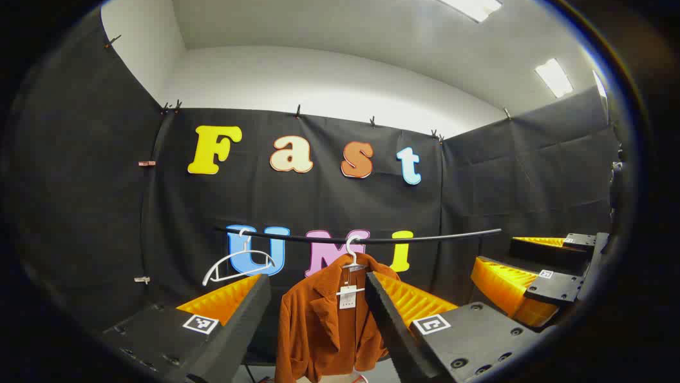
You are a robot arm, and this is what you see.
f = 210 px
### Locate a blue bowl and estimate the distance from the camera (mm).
Not found

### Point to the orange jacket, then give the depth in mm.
<324, 325>, 444 mm

